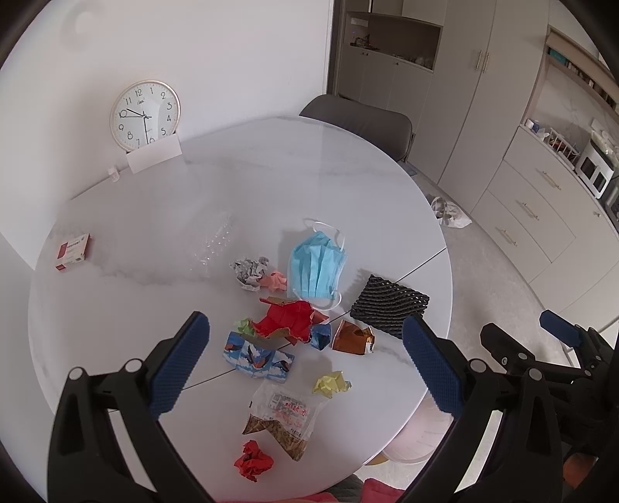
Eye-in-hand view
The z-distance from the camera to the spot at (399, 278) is 451 millimeters.
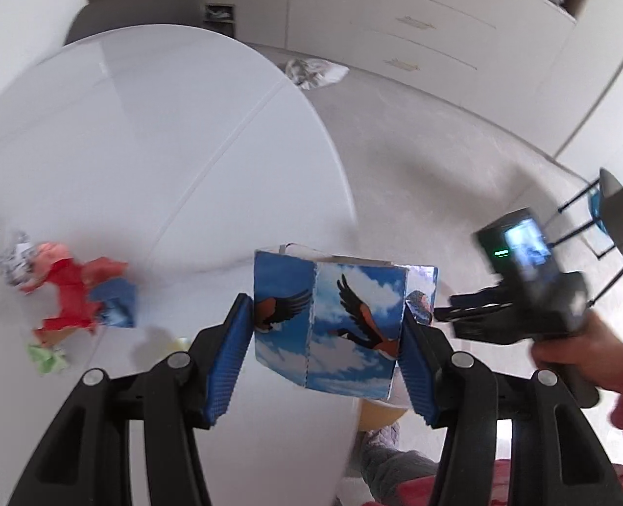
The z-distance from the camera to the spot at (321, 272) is 105 millimeters.
